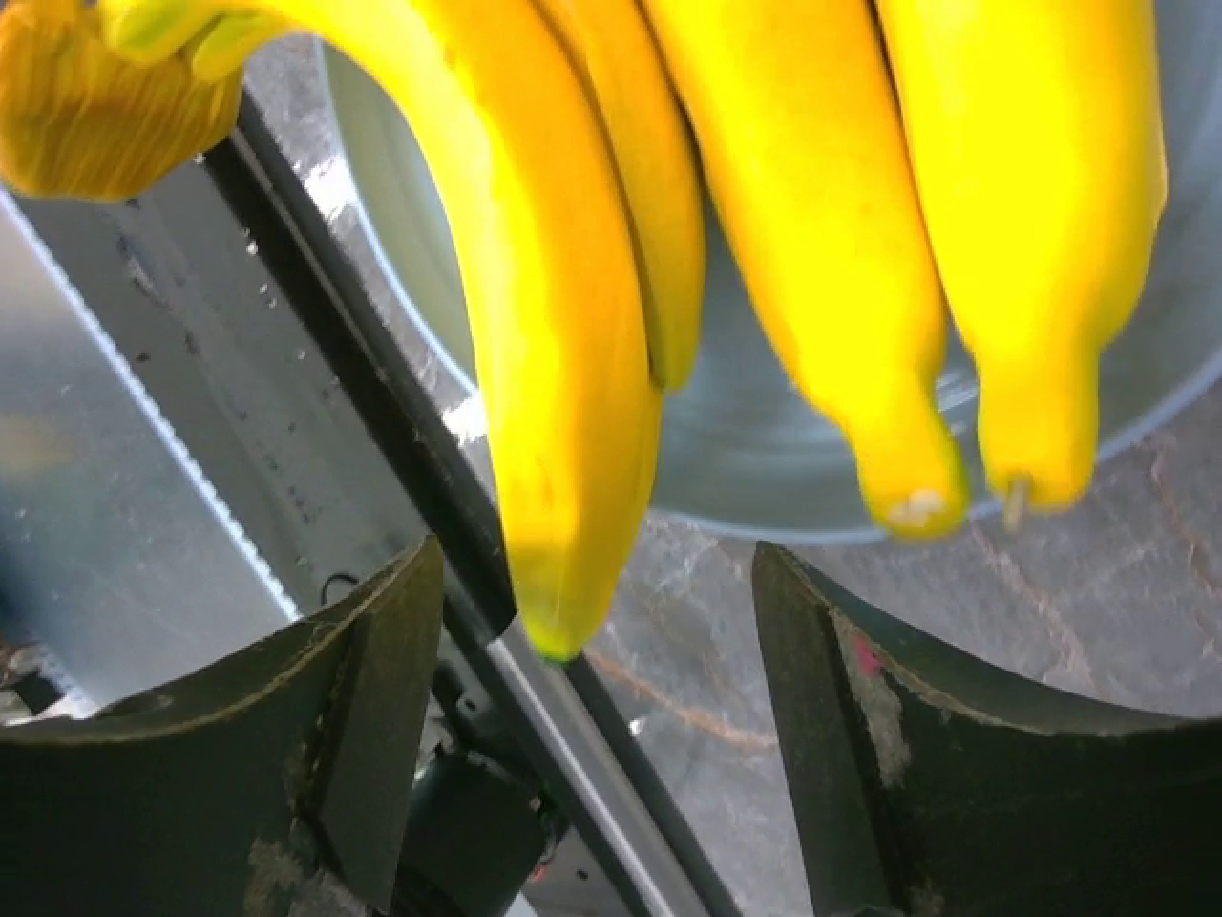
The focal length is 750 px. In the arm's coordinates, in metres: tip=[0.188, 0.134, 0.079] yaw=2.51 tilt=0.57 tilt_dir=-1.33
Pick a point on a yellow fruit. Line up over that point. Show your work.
Yellow fruit: pixel (1028, 100)
Where the gripper would land: (597, 564)
Gap right in the image ≈ 0.057 m
Gap up in the image ≈ 0.085 m
Image right, in the arm's axes = (cos(yaw), sin(yaw)) = (cos(2.51), sin(2.51)) = (-0.807, 0.590)
Image up, in the arm's axes = (-sin(yaw), cos(yaw)) = (-0.590, -0.807)
Move = gap right · image right + gap up · image up = 0.057 · (-0.807, 0.590) + 0.085 · (-0.590, -0.807) = (-0.096, -0.035) m
New position = tip + move = (0.188, 0.134) + (-0.096, -0.035) = (0.092, 0.099) m
Distance to move = √((-0.096)² + (-0.035)²) = 0.102 m
Already lined up (within 0.02 m)? 0.102 ≥ 0.02, so no
